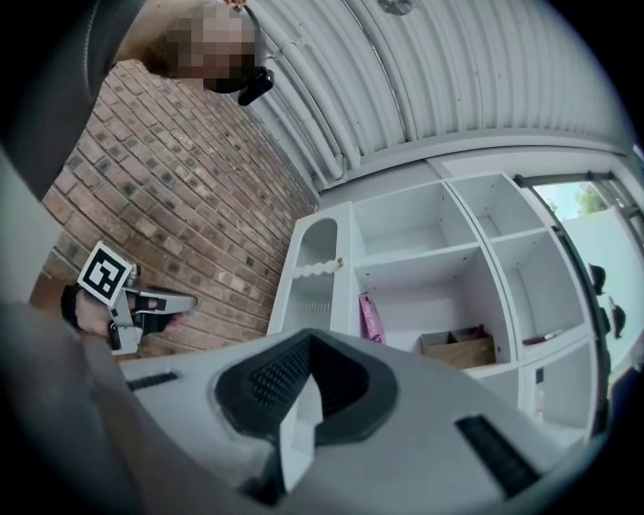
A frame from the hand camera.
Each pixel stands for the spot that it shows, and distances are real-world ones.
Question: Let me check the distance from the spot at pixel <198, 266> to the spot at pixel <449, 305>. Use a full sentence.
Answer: As the crow flies, the spot at pixel <198, 266> to the spot at pixel <449, 305> is 88.8 centimeters.

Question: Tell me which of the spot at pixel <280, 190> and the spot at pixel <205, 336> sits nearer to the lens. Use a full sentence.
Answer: The spot at pixel <280, 190> and the spot at pixel <205, 336> differ in depth, and the closer of them is the spot at pixel <205, 336>.

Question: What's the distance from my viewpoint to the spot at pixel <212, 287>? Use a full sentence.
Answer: The camera sees the spot at pixel <212, 287> at a depth of 47.1 centimeters.

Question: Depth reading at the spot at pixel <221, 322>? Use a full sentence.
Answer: The spot at pixel <221, 322> is at a depth of 47.4 centimeters.

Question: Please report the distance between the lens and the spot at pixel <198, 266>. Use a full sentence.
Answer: From the viewpoint of this photo, the spot at pixel <198, 266> is 44.0 centimeters away.

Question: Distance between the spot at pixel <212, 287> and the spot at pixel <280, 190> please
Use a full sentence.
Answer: The 3D distance between the spot at pixel <212, 287> and the spot at pixel <280, 190> comes to 69.0 centimeters.

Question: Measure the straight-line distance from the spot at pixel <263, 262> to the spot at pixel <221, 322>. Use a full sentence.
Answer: The vector from the spot at pixel <263, 262> to the spot at pixel <221, 322> has a length of 32.2 centimeters.

